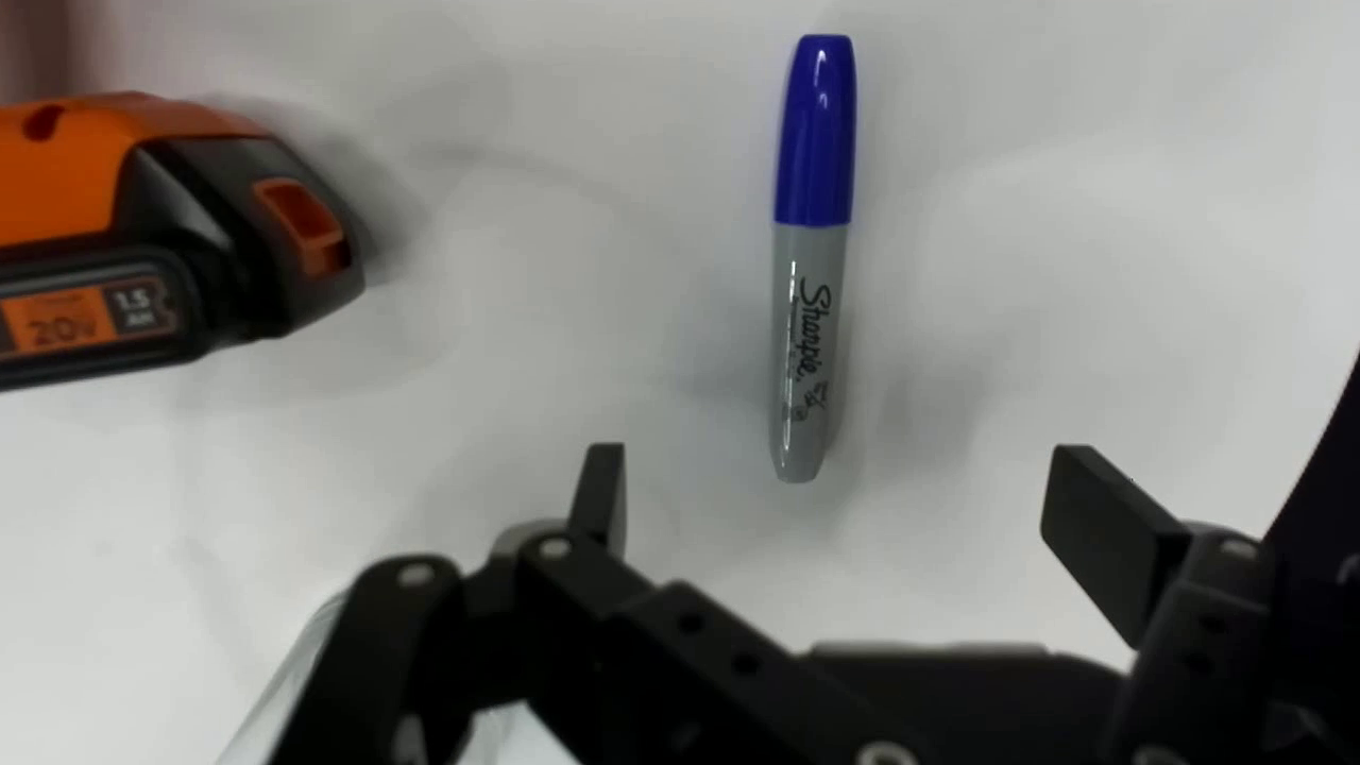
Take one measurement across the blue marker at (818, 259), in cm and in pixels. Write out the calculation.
True span ≈ 2.0 cm
Edge pixels: (773, 256), (845, 261)
Apparent span = √((845 − 773)² + (261 − 256)²) = 72 px
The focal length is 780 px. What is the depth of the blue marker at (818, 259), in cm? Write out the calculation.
Depth = focal length × true span ÷ apparent span = 780 × 2.0 ÷ 72 = 21.7 cm
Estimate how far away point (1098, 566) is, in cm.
14.0
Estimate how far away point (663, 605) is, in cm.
9.5
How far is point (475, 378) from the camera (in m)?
0.244
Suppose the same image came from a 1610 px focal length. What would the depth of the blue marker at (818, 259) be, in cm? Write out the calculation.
Depth = focal length × true span ÷ apparent span = 1610 × 2.0 ÷ 72 = 44.7 cm
